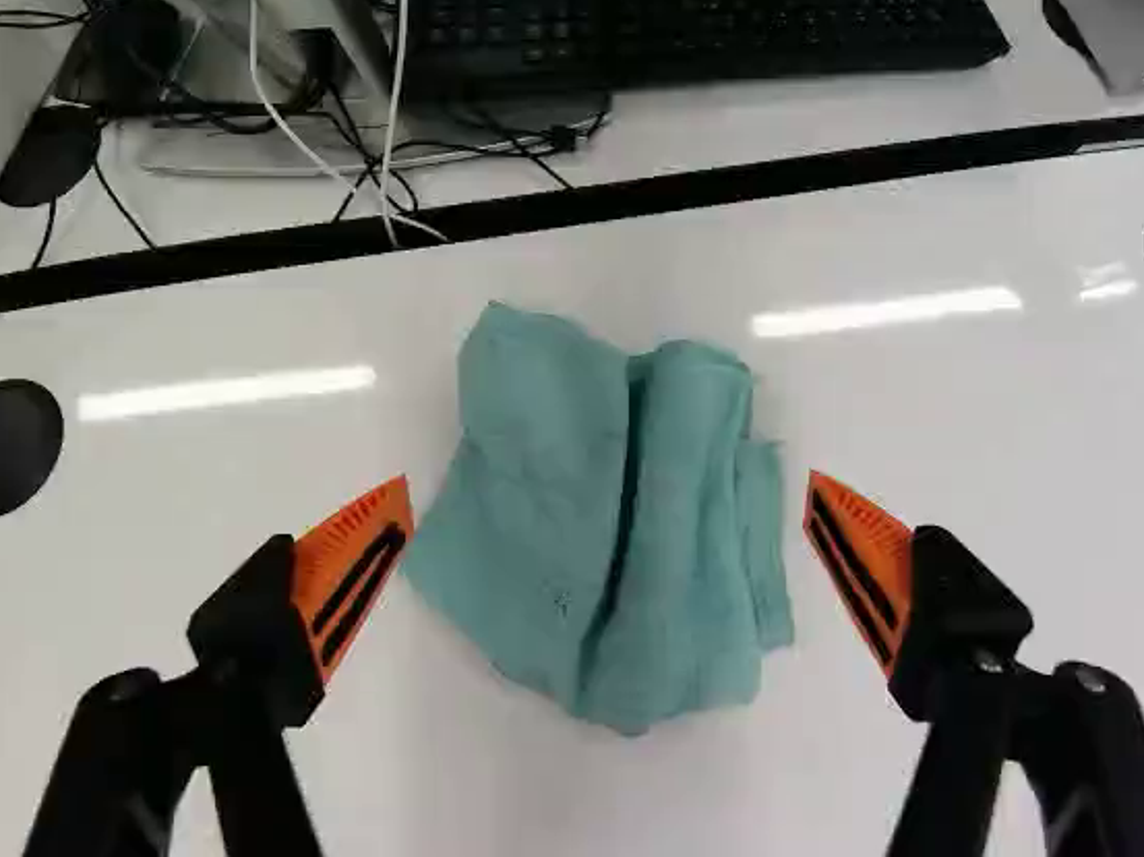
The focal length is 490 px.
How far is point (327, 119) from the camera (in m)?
0.345
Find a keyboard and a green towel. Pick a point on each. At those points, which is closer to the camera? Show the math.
Keyboard: pixel (689, 11), depth ≈ 35.2 cm
Green towel: pixel (621, 518), depth ≈ 27.2 cm
Comparison: 27.2 < 35.2
Closer to the camera: green towel
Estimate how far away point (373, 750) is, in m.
0.262
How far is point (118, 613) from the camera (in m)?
0.276
